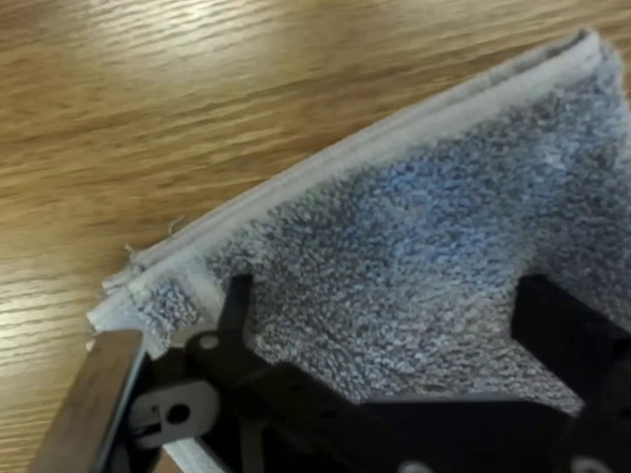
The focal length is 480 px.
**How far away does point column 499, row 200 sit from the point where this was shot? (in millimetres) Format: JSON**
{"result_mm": 150}

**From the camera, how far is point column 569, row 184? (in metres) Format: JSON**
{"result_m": 0.149}

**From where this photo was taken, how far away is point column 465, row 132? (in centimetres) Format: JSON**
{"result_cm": 14.5}

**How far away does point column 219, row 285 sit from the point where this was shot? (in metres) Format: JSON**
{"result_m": 0.161}

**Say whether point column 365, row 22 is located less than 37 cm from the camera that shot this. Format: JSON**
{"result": true}

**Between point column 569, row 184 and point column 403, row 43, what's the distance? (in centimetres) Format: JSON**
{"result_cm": 6.7}

